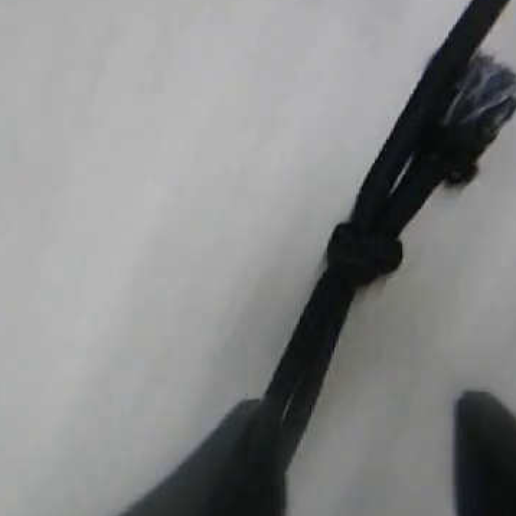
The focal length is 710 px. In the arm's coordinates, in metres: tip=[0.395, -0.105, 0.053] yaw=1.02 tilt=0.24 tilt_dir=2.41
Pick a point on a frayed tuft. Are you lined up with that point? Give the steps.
Frayed tuft: pixel (486, 94)
Spot straight below the gripper: (354, 369)
Gap right in the picture ≈ 0.035 m
Gap up in the picture ≈ 0.075 m
Picture right, in the arm's axes = (cos(yaw), sin(yaw)) = (cos(1.02), sin(1.02)) = (0.523, 0.852)
Picture up, in the arm's axes = (-sin(yaw), cos(yaw)) = (-0.852, 0.523)
Move = gap right · picture right + gap up · picture up = 0.035 · (0.523, 0.852) + 0.075 · (-0.852, 0.523) = (-0.046, 0.069) m
Goal = tip + move = (0.395, -0.105) + (-0.046, 0.069) = (0.349, -0.036) m
Distance to move = √((-0.046)² + 0.069²) = 0.083 m
Lined up (within 0.02 m)? 0.083 ≥ 0.02, so no
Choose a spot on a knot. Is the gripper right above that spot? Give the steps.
Knot: pixel (363, 250)
Spot straight below the gripper: (354, 369)
Gap right in the picture ≈ 0.002 m
Gap up in the picture ≈ 0.034 m
Picture right, in the arm's axes = (cos(yaw), sin(yaw)) = (cos(1.02), sin(1.02)) = (0.523, 0.852)
Picture up, in the arm's axes = (-sin(yaw), cos(yaw)) = (-0.852, 0.523)
Move = gap right · picture right + gap up · picture up = 0.002 · (0.523, 0.852) + 0.034 · (-0.852, 0.523) = (-0.028, 0.019) m
Goal = tip + move = (0.395, -0.105) + (-0.028, 0.019) = (0.367, -0.086) m
Distance to move = √((-0.028)² + 0.019²) = 0.034 m
Lined up (within 0.02 m)? 0.034 ≥ 0.02, so no
